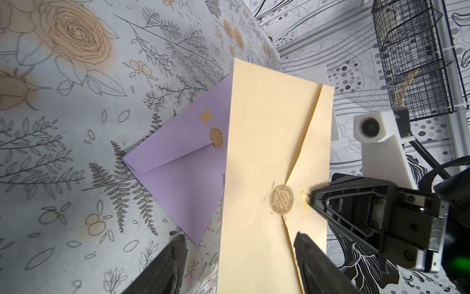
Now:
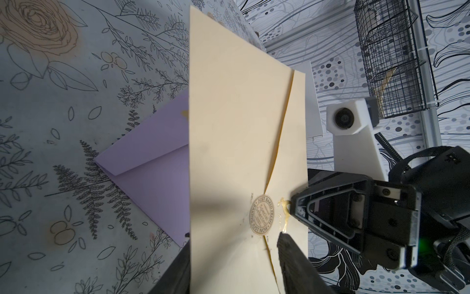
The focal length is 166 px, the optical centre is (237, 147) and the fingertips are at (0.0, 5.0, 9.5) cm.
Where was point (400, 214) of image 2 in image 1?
[422, 220]
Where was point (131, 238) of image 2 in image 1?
[153, 234]
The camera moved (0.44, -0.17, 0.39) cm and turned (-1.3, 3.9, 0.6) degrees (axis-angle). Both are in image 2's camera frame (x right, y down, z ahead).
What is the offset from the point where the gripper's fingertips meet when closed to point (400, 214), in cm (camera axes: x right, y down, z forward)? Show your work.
Match in image 1: (422, 220)
Lens distortion: small
With the camera's turn undone = (422, 220) rotated by (1.3, -3.9, -0.6) degrees = (398, 209)
Parallax in y = 209 - 214 = -5 px, too small to triangulate
Depth ≈ 13.7 cm
Right of the camera ≈ 13.5 cm
Down from the camera ≈ 5.2 cm
From the fingertips = (right, down, depth) - fingertips = (13.5, 5.2, 13.7) - (0.0, 5.0, 9.5) = (13.5, 0.2, 4.2) cm
Between the fingers? no
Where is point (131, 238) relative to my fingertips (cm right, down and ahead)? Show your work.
Match in image 1: (153, 234)
Lens distortion: small
With the camera's turn undone = (153, 234) rotated by (1.3, -3.9, -0.6) degrees = (140, 233)
Parallax in x = 140 - 131 = 9 px, too small to triangulate
Depth ≈ 12.8 cm
Right of the camera ≈ -8.2 cm
Down from the camera ≈ 6.6 cm
From the fingertips = (right, down, depth) - fingertips = (-8.2, 6.6, 12.8) - (0.0, 5.0, 9.5) = (-8.2, 1.6, 3.3) cm
Between the fingers? no
